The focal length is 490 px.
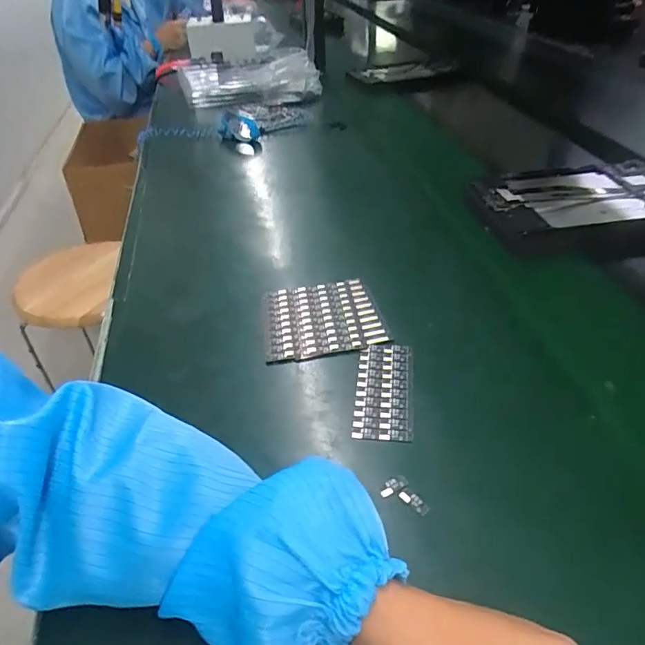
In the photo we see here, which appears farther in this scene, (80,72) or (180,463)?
(80,72)

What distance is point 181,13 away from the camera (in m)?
1.54

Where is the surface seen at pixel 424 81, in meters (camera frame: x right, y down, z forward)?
(0.218, -0.517, 1.057)

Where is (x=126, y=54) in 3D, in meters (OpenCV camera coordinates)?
(-0.555, -0.759, 1.400)

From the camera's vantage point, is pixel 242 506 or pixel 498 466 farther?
pixel 498 466

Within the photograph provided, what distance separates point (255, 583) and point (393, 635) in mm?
59

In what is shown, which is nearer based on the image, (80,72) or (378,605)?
(378,605)

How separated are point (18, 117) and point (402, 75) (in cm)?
99.3

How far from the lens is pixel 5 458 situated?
0.777 ft

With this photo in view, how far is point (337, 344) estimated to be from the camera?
429 mm

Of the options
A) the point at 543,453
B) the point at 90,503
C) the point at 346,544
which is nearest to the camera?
the point at 346,544

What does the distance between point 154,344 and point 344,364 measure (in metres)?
0.18

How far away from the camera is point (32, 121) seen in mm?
1316

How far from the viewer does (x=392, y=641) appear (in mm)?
194

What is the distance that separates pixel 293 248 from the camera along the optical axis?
1.25 meters

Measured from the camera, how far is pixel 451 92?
43.11 inches

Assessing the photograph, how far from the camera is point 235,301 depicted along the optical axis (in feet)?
1.62

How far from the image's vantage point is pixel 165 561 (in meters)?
0.24

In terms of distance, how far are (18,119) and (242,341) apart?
49.15 inches

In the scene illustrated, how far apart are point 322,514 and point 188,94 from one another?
989 millimetres

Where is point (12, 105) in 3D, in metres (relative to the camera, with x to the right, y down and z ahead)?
(-0.805, -0.565, 1.283)

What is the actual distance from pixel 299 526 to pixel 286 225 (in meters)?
1.04

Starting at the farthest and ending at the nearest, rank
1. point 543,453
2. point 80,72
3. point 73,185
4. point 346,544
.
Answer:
point 80,72 → point 73,185 → point 543,453 → point 346,544
